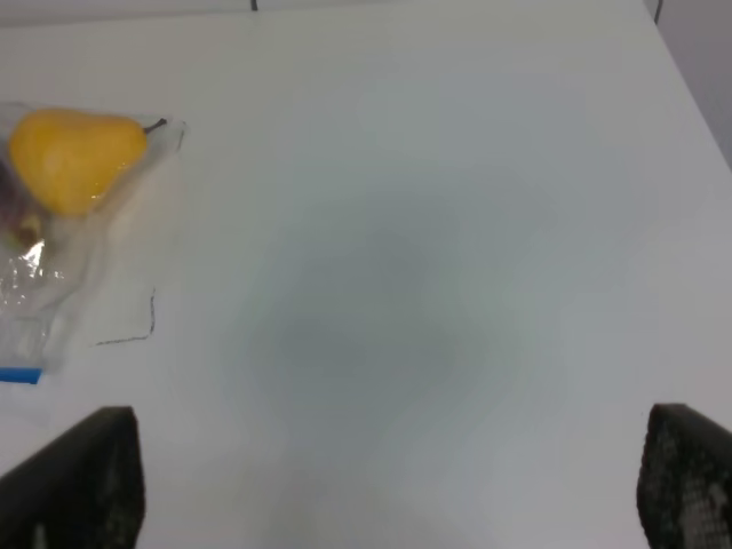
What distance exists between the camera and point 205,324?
1.539ft

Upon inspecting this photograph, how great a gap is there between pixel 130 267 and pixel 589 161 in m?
0.358

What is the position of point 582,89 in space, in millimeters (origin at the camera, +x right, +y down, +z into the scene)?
(190, -164, 601)

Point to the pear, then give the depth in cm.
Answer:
(72,156), 50.1 cm

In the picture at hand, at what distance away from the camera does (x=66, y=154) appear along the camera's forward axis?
50.0 centimetres

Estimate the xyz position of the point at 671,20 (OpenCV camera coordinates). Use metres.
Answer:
(0.303, -0.254, 0.683)

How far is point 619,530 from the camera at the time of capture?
0.344 ft

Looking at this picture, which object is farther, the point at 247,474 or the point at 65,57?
the point at 65,57

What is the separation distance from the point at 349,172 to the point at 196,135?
0.484 ft

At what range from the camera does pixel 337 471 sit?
39.3cm

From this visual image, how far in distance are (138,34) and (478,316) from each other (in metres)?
0.494

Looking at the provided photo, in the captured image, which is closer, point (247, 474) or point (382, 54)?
point (247, 474)

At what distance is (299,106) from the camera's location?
0.620 meters

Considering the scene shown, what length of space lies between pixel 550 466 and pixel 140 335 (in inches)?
10.85

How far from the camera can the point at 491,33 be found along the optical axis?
0.670 meters

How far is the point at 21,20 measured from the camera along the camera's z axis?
75.5cm

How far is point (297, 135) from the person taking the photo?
0.593 m
